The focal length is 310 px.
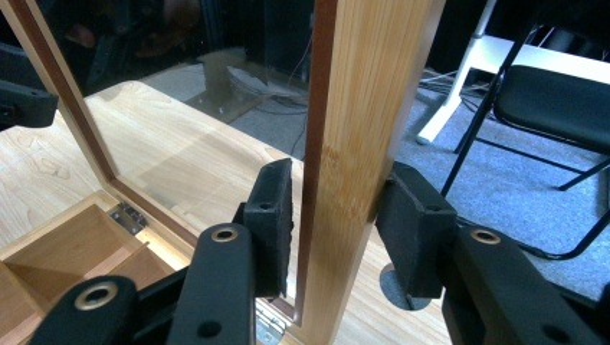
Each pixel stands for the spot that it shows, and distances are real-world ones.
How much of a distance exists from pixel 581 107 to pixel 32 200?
1209 millimetres

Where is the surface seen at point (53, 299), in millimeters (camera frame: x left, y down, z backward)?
(213, 109, -264)

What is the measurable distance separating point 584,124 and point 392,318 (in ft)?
2.881

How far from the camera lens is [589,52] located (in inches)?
54.63

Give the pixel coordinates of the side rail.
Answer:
(374, 86)

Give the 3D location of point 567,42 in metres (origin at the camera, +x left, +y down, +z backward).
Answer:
(-1.226, -0.605, -1.448)

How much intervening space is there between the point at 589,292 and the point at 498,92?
65.5 cm

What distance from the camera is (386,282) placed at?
302 millimetres

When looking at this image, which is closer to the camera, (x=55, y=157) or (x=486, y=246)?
(x=486, y=246)

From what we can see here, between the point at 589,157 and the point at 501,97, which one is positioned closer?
the point at 501,97

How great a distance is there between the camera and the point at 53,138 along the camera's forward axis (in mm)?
429

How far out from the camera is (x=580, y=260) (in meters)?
1.001

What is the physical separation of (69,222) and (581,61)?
166.7 cm

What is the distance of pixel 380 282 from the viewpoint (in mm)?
298

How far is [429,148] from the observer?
1.398 metres

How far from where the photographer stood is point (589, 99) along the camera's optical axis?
0.889m

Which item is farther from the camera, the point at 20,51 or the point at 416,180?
the point at 20,51

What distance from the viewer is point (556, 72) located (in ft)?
3.293
